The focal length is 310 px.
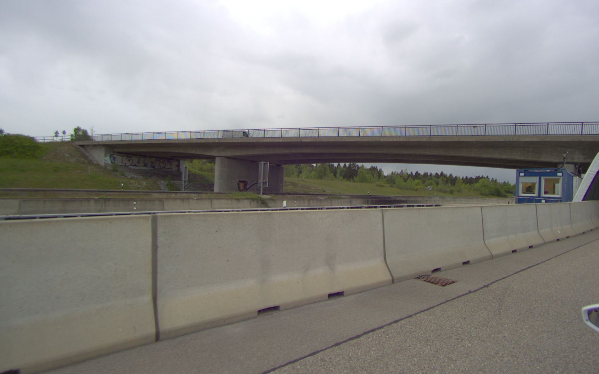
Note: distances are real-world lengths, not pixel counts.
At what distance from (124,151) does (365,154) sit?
43870 mm

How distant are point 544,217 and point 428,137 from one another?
24.0 meters

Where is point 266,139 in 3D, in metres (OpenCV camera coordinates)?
(-4.51, -6.18, 39.78)

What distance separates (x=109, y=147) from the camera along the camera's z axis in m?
54.1

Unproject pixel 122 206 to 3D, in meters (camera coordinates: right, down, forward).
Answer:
(-10.81, 1.01, 18.50)

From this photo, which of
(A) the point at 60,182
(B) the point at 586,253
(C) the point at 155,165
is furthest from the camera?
(C) the point at 155,165

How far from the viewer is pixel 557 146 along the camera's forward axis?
98.0ft

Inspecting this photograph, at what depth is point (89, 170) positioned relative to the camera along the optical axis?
48106 mm

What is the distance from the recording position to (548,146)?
30.1 m

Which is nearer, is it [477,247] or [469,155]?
[477,247]

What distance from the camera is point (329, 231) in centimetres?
445

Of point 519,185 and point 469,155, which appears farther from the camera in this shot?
point 469,155

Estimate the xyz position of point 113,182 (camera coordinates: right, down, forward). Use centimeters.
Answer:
(-2528, -83, 4129)

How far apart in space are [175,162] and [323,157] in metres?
33.7

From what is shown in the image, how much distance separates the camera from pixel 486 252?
22.6 ft

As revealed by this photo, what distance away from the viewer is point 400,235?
17.6 ft

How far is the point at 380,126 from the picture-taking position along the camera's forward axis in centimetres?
3431

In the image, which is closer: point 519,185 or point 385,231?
point 385,231

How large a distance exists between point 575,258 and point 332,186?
70.9m

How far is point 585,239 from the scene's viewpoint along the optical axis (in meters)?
9.84

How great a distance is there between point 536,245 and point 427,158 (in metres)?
32.2

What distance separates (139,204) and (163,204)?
4.65ft

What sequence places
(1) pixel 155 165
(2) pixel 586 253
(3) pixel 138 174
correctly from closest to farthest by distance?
(2) pixel 586 253 → (3) pixel 138 174 → (1) pixel 155 165
